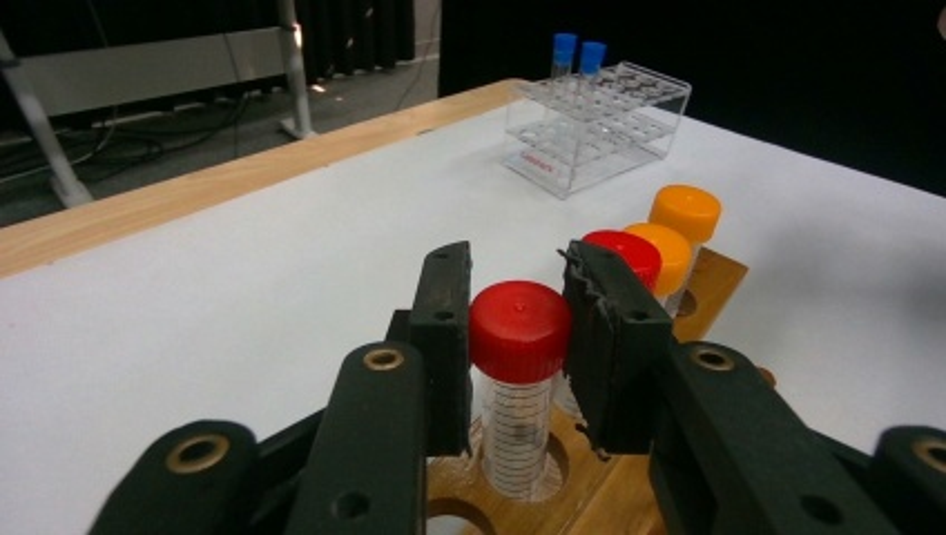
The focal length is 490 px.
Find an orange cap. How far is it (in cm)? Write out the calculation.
Position in the image: (688, 208)
Endpoints: (656, 195), (714, 224)
Span in the image = √((714 − 656)² + (224 − 195)²) = 65 px
Physical span ≈ 2.0 cm
Depth = focal length × physical span / span in the image = 490 × 2.0 / 65 = 15.1 cm
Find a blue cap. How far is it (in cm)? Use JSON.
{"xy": [592, 50], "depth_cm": 35.1}
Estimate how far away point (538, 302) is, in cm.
8.9
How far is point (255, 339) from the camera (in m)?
0.259
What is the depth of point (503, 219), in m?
0.372
